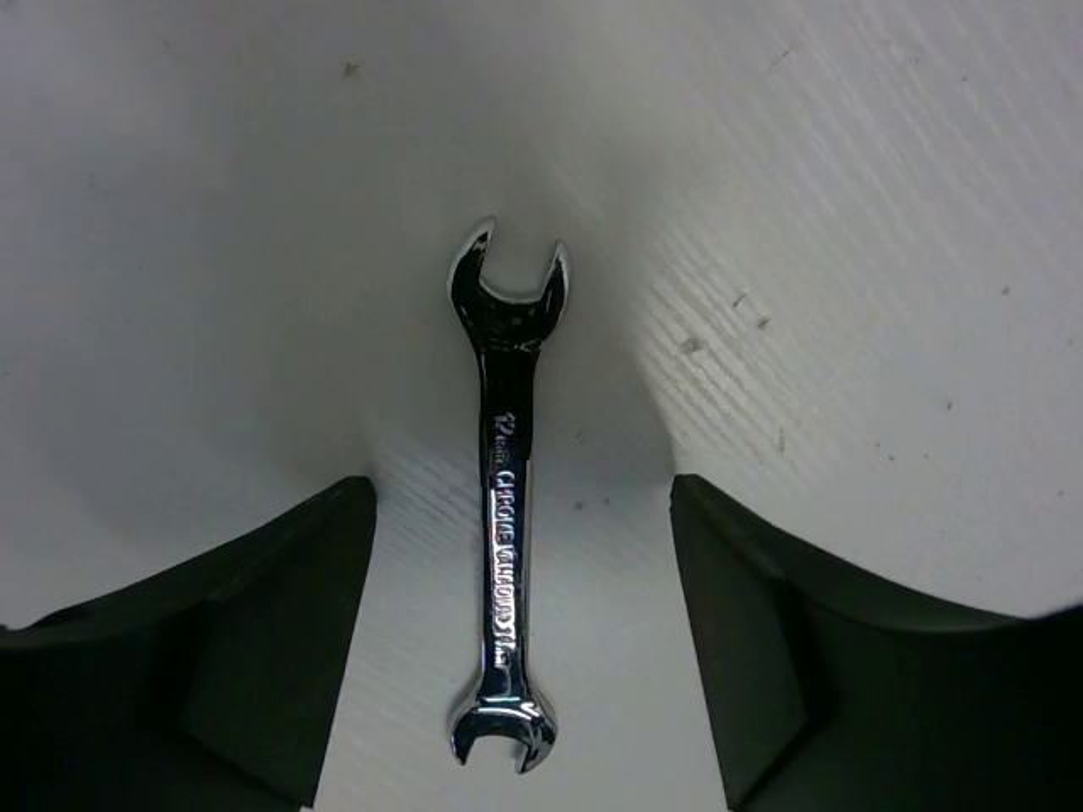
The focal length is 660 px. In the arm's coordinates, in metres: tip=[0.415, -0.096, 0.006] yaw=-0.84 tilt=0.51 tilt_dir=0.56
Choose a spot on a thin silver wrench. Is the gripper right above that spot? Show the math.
Thin silver wrench: pixel (505, 525)
Spot straight below the gripper: (519, 488)
Error right in the picture ≈ -0.004 m
Error up in the picture ≈ -0.004 m
Picture right, in the arm's axes = (cos(yaw), sin(yaw)) = (cos(-0.84), sin(-0.84)) = (0.667, -0.745)
Picture up, in the arm's axes = (-sin(yaw), cos(yaw)) = (0.745, 0.667)
Move = error right * picture right + error up * picture up = -0.004 * (0.667, -0.745) + (-0.004) * (0.745, 0.667) = (-0.006, 0.000) m
Goal = tip + move = (0.415, -0.096) + (-0.006, 0.000) = (0.409, -0.096) m
Length of the move = sqrt((-0.006)^2 + 0.000^2) = 0.006 m
Lined up (within 0.02 m)? 0.006 < 0.02, so yes
